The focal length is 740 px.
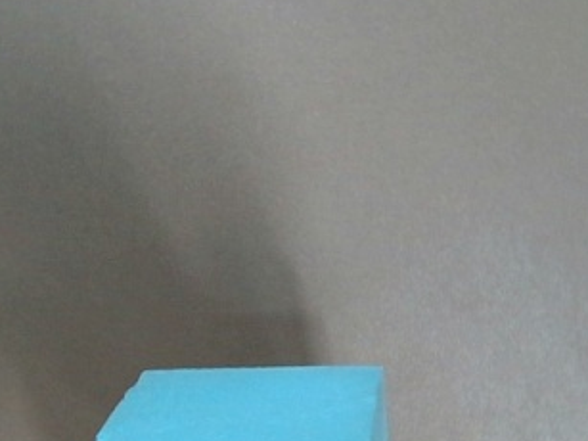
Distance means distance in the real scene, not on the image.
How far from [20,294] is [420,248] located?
0.121 metres

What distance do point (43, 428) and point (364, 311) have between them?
0.104 meters

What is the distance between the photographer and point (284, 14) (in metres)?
0.222

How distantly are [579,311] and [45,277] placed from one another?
0.159 metres

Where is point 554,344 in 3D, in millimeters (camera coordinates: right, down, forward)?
(76, 36, 216)

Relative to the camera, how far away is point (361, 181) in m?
0.220

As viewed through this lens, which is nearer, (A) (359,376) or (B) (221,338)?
(A) (359,376)

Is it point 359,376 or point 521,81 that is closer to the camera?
point 359,376

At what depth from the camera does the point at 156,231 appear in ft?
0.724

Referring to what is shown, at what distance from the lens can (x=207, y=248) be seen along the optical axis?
0.220 metres

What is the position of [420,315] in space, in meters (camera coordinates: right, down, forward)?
(0.037, 0.028, 0.218)

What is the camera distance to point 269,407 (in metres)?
0.156

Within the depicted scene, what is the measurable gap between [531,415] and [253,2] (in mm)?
146

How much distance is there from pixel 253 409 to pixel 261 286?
0.067 metres

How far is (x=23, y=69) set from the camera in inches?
8.76

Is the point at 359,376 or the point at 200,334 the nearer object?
the point at 359,376

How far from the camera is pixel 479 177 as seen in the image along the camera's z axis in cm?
21.9

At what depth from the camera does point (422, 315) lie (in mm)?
218

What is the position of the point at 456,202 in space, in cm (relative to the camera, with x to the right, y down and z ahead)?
(4.7, -0.5, 21.9)

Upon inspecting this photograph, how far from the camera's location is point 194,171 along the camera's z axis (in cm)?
22.1

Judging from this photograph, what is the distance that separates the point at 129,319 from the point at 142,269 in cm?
1.6
